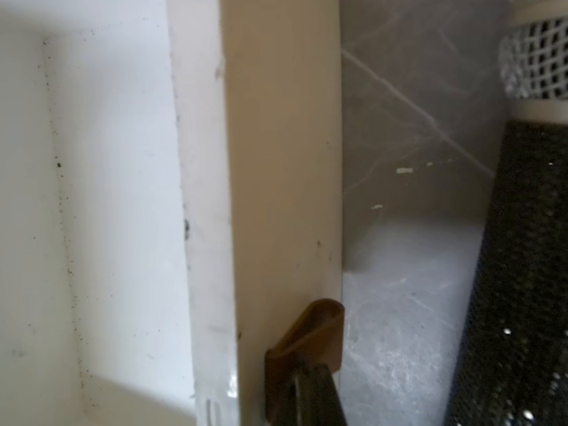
### please estimate depth for point x=241, y=148
Answer in centimetres. Use a full sentence.
From where the picture was taken, point x=241, y=148 is about 7.7 cm away.

### From the camera, how far is point x=286, y=345? Answer in centimetres. Tell me briefly.
The picture puts point x=286, y=345 at a depth of 9.8 cm.

### Determine the distance from point x=362, y=109 to the brown handle at x=306, y=331. Answer in centimetres. Tell me briefly.
Straight-line distance, point x=362, y=109 to the brown handle at x=306, y=331: 8.0 cm.

### Check if the brown handle at x=306, y=331 is closer to camera than point x=95, y=350. Reply YES or NO.
YES.

### If I'm looking through this camera, how far away is point x=493, y=3? Answer in centimetres. Tell me briefly.
Along the camera's viewing axis, point x=493, y=3 is 10.5 cm out.

### I want to know how far point x=272, y=275 is from the camera. Answer in centimetres. Use a full sentence.
From the viewpoint of this photo, point x=272, y=275 is 9.4 cm away.

### Point x=134, y=180 — depth? Answer in centimetres. Use a full sentence.
The distance from the camera to point x=134, y=180 comes out to 17.9 cm.

